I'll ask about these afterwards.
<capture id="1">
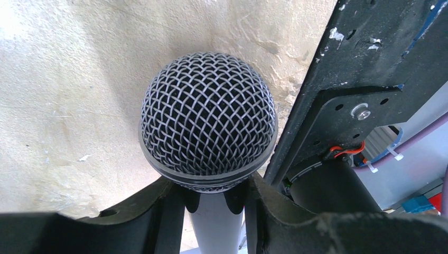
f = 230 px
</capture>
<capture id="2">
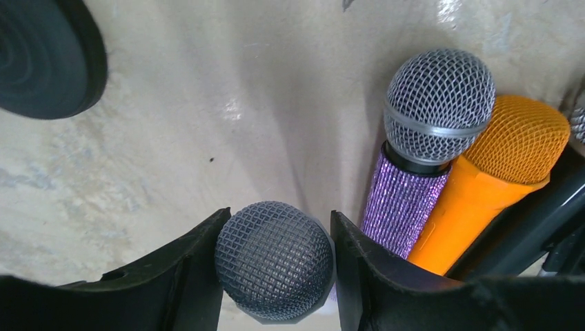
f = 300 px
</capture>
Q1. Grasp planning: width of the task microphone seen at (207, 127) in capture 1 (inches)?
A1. Approximately 2.3 inches.

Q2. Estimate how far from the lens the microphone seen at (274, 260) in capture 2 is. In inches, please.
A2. Estimated at 4.1 inches.

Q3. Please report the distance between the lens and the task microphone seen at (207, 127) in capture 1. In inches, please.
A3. Maybe 3.3 inches.

